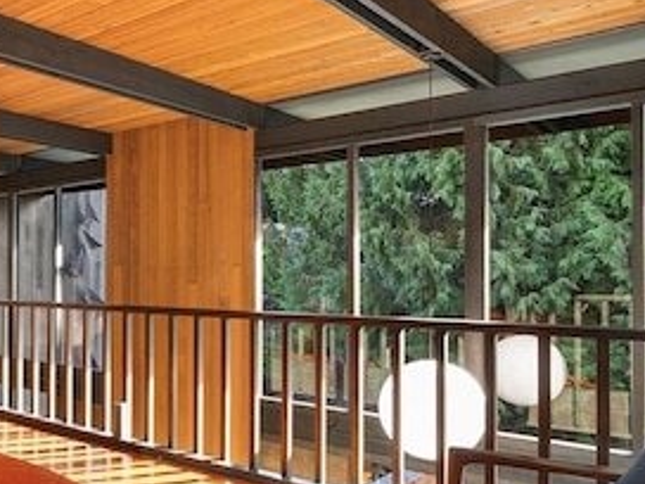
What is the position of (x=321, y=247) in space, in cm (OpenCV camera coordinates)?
(-5, 6, 611)

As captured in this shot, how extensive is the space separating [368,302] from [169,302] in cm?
196

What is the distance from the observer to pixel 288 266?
6.22 meters

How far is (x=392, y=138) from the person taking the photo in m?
5.66

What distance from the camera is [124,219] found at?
694cm

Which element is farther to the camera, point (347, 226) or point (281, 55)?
point (347, 226)

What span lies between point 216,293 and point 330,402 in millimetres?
1374

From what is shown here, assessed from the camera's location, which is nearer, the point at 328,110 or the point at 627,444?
the point at 627,444

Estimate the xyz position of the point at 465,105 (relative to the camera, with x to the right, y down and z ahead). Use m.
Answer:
(0.93, -0.93, 5.23)

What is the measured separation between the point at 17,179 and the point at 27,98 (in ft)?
8.49

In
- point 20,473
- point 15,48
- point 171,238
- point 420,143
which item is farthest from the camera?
point 171,238

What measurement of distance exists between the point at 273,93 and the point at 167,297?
2.22 metres

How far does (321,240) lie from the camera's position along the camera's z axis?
611 cm

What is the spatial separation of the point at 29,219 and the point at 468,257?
5144 mm

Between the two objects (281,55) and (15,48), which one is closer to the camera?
(15,48)

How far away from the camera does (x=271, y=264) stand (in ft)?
20.6

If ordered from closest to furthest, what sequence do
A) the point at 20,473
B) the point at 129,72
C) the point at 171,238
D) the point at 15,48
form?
1. the point at 20,473
2. the point at 15,48
3. the point at 129,72
4. the point at 171,238

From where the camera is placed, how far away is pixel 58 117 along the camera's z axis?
6.28 metres

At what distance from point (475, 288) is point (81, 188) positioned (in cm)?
438

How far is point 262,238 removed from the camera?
20.6ft

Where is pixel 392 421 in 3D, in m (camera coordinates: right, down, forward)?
(0.31, 0.89, 3.62)

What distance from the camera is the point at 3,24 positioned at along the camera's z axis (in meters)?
3.74

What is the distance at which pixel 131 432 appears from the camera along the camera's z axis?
15.7 feet
